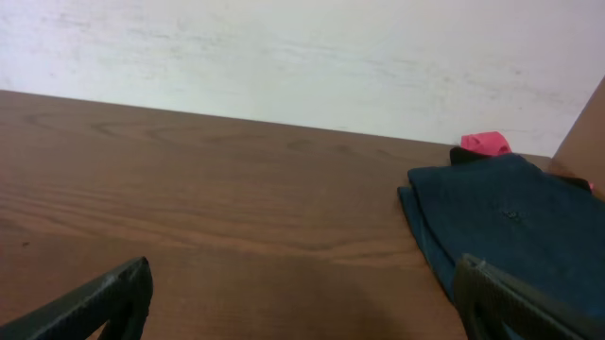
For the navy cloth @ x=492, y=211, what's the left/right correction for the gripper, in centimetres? right: 23.9 cm
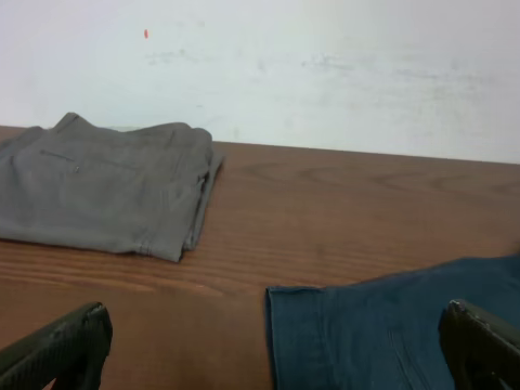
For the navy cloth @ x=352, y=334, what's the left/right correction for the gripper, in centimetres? right: 6.4 cm
